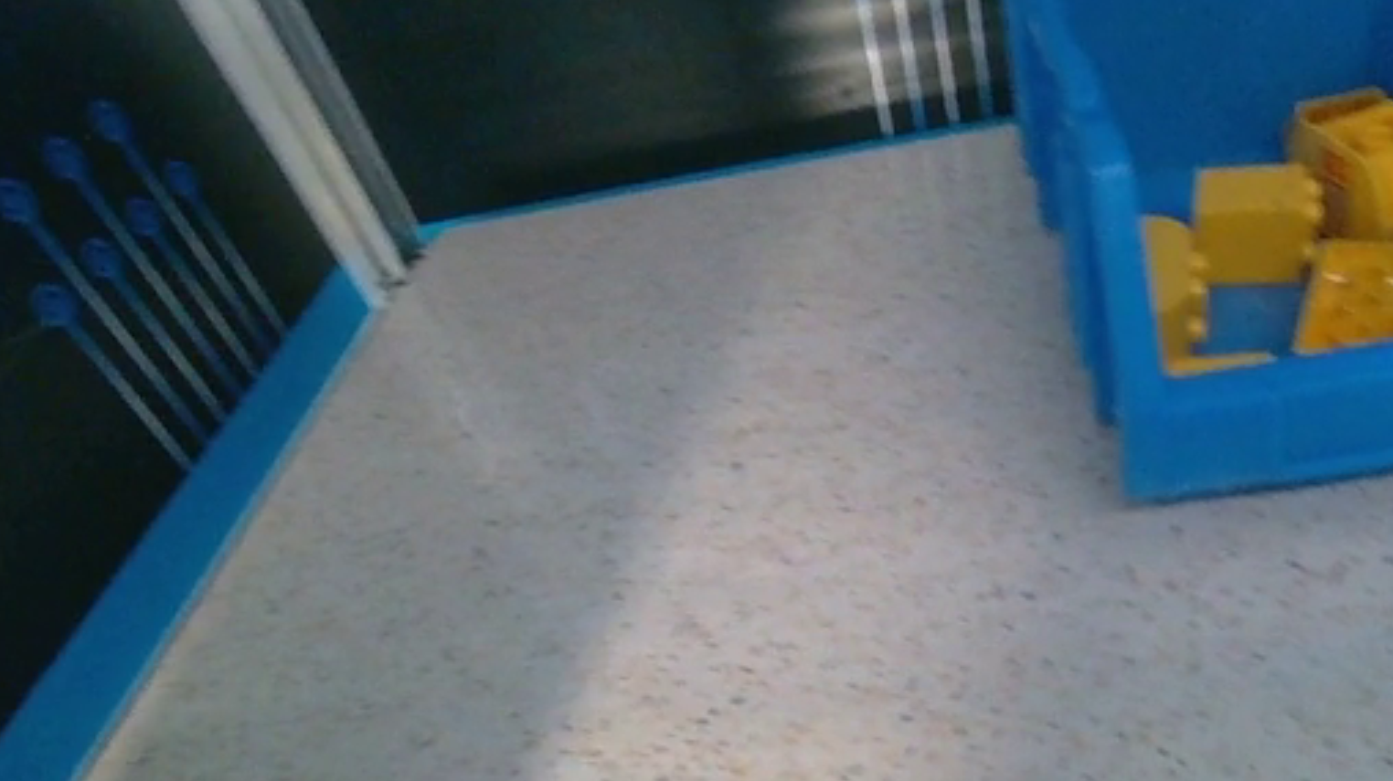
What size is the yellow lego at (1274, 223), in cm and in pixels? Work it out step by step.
True size ≈ 4.3 cm
Edges: (1194, 223), (1320, 223)
Size in the image = 1320 - 1194 = 126 px
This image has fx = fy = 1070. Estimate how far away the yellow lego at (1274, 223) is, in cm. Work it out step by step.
Depth = focal length * true size / size in the image = 1070 * 4.3 / 126 = 36.5 cm
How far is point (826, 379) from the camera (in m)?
0.432
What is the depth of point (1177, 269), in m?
0.373
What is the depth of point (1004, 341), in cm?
42.2
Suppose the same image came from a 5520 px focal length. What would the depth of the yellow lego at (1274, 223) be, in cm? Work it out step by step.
Depth = focal length * true size / size in the image = 5520 * 4.3 / 126 = 188.4 cm
